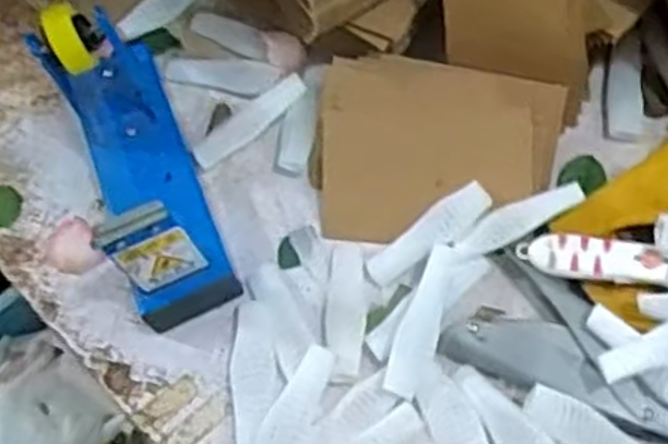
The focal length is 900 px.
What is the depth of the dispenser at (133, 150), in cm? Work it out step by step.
Opposite edges: (86, 21), (196, 317)
Actual size ~ 20.3 cm
Apparent size = sqrt((196 - 86)**2 + (317 - 21)**2) = 316 px
Distance from the camera = focal length * actual size / apparent size = 900 * 20.3 / 316 = 57.8 cm
